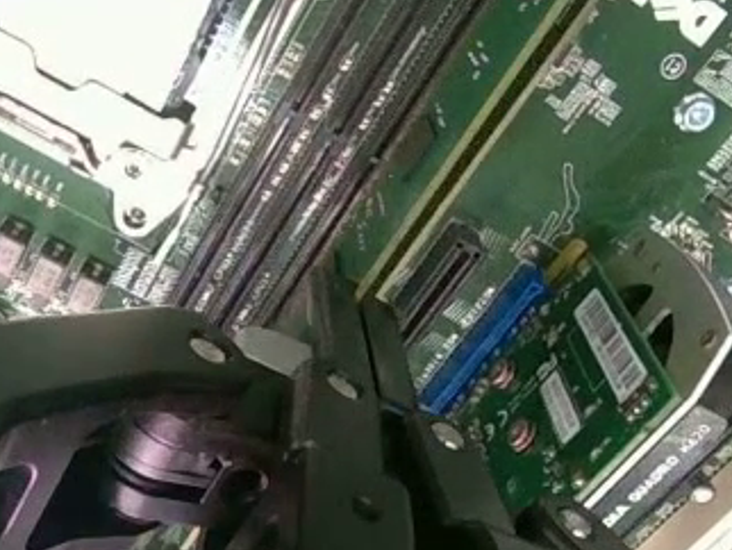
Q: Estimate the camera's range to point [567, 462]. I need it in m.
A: approx. 0.166 m
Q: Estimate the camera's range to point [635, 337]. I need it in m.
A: approx. 0.168 m
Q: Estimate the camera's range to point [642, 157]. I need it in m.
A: approx. 0.207 m
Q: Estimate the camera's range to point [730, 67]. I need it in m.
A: approx. 0.200 m
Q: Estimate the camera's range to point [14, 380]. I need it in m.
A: approx. 0.088 m
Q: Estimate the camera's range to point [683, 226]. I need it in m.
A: approx. 0.215 m
